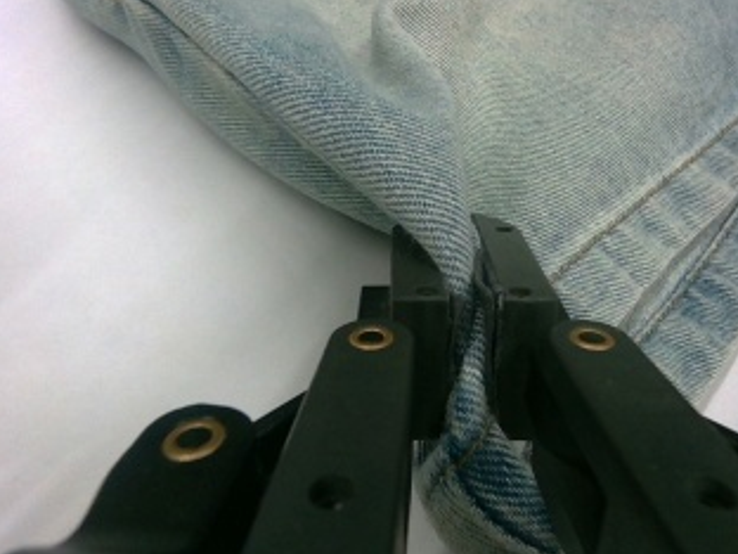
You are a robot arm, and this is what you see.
| lens-to-point (386,131) distance | 10.3 cm |
| point (277,202)/point (62,410) closer to camera | Point (62,410) |
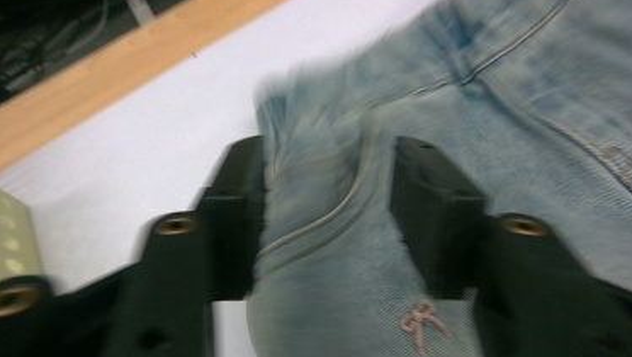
| lens-to-point (536,198) distance | 18.0 cm |
| point (67,62)/point (192,169) closer to camera | Point (192,169) |
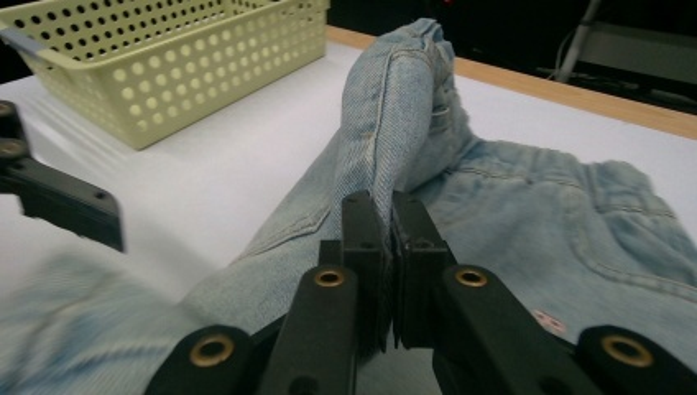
| lens-to-point (424,308) distance | 8.0 cm |
| point (485,223)/point (604,140) closer to camera | Point (485,223) |
